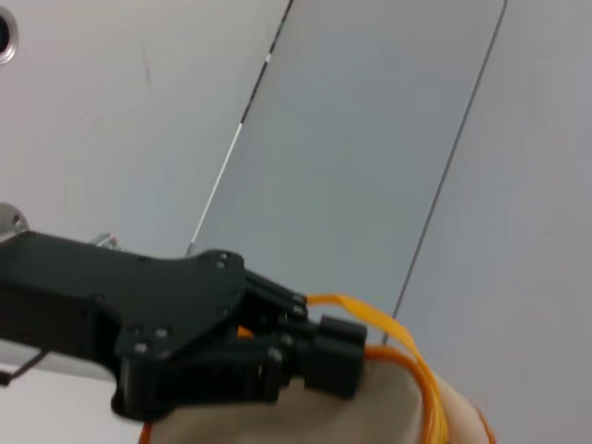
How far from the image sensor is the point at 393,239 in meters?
0.60

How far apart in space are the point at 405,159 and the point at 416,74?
11.3 centimetres

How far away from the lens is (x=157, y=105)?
806mm

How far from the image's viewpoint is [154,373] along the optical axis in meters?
0.18

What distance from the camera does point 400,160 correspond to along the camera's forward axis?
2.077 ft

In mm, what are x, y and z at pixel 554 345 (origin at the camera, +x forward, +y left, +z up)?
(454, -203, -98)

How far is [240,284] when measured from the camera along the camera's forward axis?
8.95 inches

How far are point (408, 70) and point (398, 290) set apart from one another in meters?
0.28

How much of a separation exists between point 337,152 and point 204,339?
53.8cm

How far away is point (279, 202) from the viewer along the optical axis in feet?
2.48

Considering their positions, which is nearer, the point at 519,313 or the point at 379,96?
the point at 519,313

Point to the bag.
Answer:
[388, 412]

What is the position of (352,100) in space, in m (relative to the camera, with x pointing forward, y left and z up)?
(0.728, -0.066, 0.160)

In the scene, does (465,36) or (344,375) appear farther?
(465,36)

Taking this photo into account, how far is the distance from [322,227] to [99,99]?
0.35 metres

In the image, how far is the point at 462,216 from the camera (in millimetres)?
550

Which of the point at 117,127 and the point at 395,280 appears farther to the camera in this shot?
the point at 117,127

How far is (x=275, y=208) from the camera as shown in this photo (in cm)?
75.6
